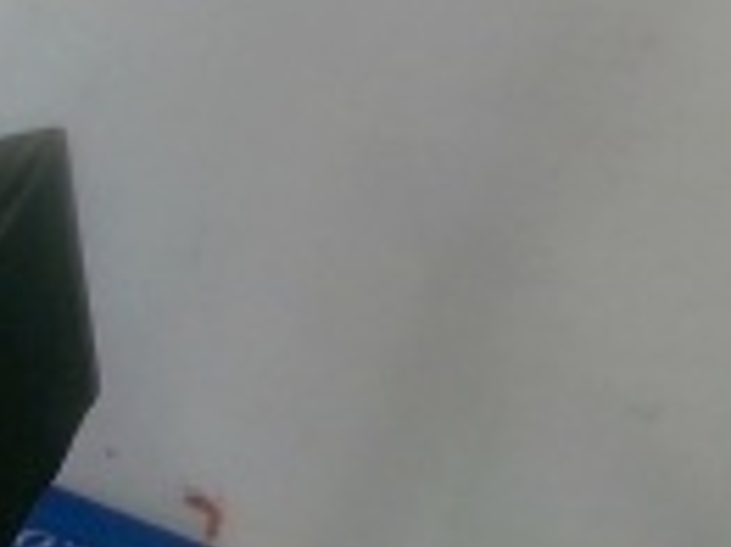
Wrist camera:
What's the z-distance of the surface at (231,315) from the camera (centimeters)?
28.0 centimeters
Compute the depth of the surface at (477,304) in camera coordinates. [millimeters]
272 millimeters
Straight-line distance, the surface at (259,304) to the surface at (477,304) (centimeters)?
4.9 centimeters
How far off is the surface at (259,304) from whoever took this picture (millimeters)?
278 millimeters
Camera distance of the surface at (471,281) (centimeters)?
27.1 centimeters
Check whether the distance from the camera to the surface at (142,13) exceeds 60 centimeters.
no
